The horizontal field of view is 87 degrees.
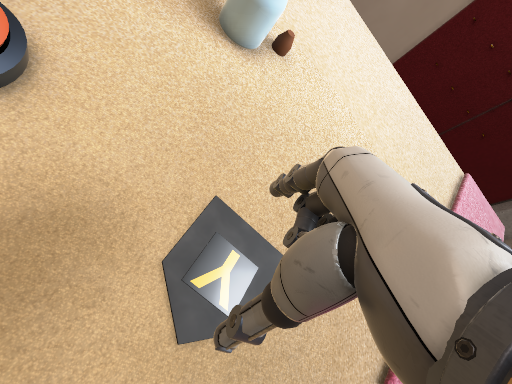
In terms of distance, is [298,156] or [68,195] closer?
[68,195]

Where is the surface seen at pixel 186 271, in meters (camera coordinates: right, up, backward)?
(-0.077, -0.088, -0.298)

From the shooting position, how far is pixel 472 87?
1.667m

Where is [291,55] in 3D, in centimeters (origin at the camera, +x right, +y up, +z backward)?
(7.7, 29.4, -58.2)

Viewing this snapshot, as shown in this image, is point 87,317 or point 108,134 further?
point 108,134

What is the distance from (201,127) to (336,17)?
26.20 inches

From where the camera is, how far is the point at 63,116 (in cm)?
28.9

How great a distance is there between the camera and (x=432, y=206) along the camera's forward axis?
8.6 cm

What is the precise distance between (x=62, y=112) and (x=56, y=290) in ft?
0.600

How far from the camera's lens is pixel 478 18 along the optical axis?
1525mm

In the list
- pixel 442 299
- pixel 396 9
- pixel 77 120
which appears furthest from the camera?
pixel 396 9

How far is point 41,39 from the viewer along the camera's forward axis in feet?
1.002

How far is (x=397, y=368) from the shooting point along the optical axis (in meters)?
0.071

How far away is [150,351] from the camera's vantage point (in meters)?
0.256

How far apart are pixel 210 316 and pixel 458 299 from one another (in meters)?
0.276

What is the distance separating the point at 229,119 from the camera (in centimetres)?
41.8

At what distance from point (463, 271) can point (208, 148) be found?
0.343 m

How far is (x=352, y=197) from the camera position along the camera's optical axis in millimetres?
102

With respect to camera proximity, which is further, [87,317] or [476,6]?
[476,6]

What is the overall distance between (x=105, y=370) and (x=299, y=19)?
757 millimetres

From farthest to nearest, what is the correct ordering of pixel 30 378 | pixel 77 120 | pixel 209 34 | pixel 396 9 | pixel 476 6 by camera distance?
1. pixel 396 9
2. pixel 476 6
3. pixel 209 34
4. pixel 77 120
5. pixel 30 378

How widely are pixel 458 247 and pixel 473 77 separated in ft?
7.048

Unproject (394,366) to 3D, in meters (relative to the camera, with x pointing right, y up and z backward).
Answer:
(0.037, -0.047, -0.073)
